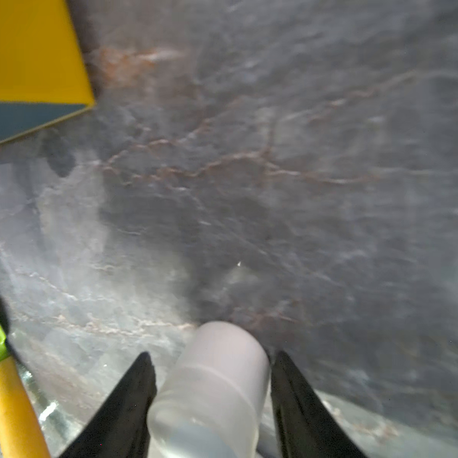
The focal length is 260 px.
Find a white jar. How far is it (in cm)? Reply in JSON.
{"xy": [205, 412], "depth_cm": 7.3}
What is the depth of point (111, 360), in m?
0.141
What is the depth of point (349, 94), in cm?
6.0
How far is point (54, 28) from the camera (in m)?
0.067
